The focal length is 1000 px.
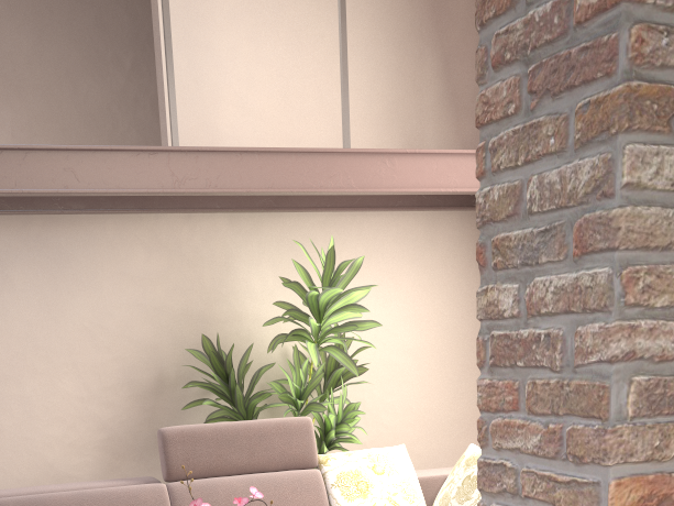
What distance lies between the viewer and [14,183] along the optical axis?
15.7ft

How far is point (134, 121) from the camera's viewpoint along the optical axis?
24.9ft

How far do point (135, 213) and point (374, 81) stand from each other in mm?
1638

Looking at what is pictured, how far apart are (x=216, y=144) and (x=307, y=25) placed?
84cm

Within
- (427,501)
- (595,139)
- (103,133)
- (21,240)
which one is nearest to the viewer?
(595,139)

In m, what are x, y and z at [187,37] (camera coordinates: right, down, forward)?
(-0.81, -1.10, 5.99)

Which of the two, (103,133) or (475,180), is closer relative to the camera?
(475,180)

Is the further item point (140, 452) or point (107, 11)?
point (107, 11)

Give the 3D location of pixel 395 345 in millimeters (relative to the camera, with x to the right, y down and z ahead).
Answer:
(356, 542, 6189)

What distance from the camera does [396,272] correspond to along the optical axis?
6227 millimetres

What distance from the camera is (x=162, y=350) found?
223 inches

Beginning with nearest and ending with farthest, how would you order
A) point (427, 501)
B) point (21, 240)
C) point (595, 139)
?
point (595, 139) → point (427, 501) → point (21, 240)

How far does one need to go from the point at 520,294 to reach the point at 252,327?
166 inches

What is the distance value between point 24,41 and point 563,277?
21.0ft

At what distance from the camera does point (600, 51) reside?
5.11 feet

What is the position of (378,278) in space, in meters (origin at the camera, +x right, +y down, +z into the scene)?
(0.25, 0.15, 6.18)

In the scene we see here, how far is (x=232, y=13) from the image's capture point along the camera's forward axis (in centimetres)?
610

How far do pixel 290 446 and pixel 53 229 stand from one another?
5.75ft

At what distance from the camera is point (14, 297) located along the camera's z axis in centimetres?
540

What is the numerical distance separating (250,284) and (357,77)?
4.43ft

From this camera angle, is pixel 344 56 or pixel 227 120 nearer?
pixel 344 56

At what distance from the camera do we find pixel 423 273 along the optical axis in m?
6.29

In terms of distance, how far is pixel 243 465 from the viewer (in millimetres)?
4796
